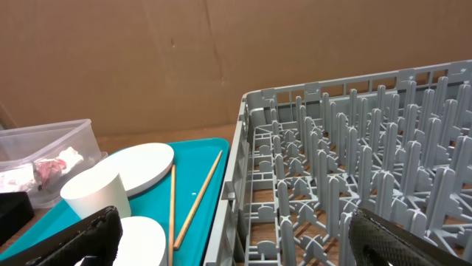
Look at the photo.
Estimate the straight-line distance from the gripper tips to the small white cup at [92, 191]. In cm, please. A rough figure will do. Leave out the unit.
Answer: 29
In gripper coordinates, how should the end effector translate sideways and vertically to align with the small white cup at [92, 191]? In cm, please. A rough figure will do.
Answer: left: 19, then down: 13
